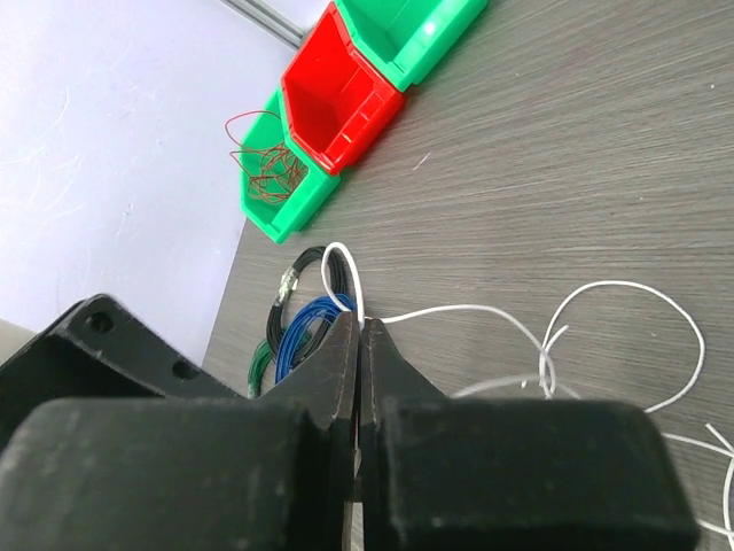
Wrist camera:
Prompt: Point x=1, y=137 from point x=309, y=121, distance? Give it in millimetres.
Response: around 450mm

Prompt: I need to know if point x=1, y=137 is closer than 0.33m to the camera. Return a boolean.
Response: false

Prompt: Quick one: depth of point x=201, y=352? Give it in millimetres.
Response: around 802mm

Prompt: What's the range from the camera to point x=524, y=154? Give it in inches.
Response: around 13.4in

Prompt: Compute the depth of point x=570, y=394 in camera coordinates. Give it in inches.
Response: around 10.3in

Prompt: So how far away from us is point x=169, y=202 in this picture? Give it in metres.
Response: around 0.759m

